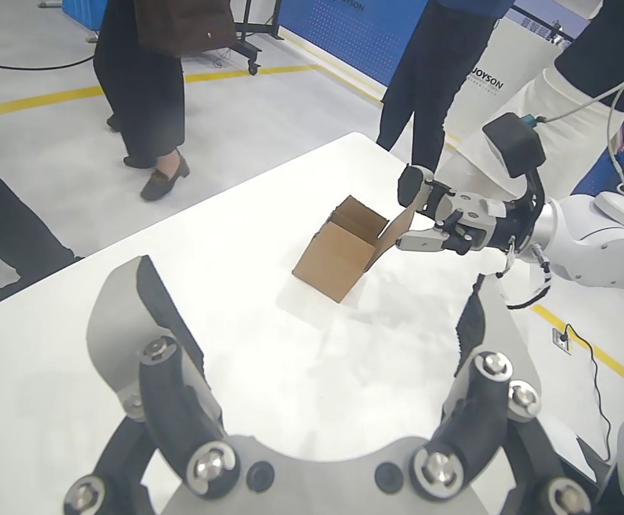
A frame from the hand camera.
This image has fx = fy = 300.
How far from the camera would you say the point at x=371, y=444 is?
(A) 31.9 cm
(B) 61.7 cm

A

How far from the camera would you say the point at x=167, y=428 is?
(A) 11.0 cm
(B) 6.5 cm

B

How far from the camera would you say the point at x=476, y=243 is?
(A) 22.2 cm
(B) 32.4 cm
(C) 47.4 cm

B

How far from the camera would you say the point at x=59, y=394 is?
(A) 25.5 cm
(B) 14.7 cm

A

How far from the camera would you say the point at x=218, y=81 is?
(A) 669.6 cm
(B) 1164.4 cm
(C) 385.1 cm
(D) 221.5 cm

D

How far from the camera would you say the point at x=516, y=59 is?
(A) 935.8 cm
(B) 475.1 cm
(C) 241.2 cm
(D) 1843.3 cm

C

